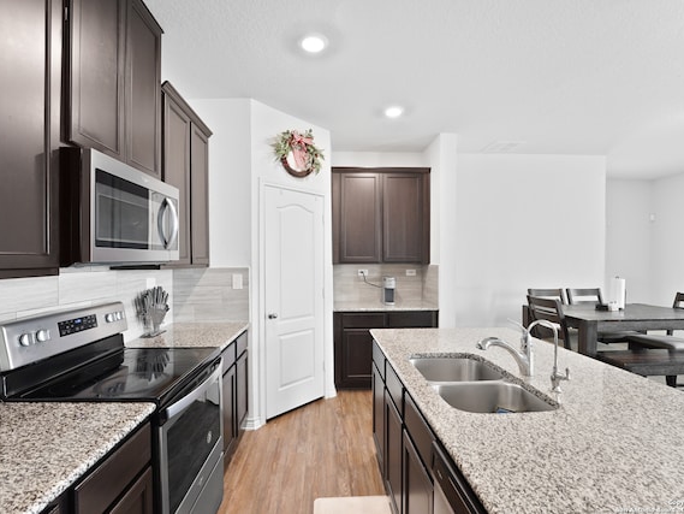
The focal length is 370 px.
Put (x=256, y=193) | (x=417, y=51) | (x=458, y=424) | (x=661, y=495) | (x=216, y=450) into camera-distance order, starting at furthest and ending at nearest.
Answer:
(x=256, y=193) > (x=417, y=51) > (x=216, y=450) > (x=458, y=424) > (x=661, y=495)

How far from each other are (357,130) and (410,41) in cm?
160

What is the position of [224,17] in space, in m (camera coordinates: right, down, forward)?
(-0.64, -1.29, 2.01)

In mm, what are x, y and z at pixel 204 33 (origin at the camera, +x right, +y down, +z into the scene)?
(-796, -1297, 2147)

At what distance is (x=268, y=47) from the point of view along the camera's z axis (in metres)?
2.30

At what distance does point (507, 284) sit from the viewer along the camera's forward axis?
4.90 metres

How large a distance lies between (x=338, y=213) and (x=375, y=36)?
221cm

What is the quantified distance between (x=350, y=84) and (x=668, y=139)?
3797mm

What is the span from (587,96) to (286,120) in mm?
2528

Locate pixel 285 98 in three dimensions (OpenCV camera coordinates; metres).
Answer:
(-0.46, -1.30, 3.04)

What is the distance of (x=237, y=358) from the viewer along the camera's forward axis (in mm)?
2639

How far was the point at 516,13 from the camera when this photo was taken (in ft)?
6.59

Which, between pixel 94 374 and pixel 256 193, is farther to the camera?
pixel 256 193

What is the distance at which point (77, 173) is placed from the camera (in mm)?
1206

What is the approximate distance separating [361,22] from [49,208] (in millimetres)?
1788

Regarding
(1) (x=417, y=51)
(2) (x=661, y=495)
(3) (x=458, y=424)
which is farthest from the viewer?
(1) (x=417, y=51)

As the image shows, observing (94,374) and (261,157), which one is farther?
(261,157)

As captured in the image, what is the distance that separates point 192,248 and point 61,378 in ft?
3.98

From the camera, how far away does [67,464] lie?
2.97 feet

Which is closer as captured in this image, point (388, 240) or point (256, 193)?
point (256, 193)

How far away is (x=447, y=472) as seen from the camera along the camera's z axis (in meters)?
1.05

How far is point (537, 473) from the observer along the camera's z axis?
2.84 feet

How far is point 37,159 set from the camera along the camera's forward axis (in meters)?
1.11
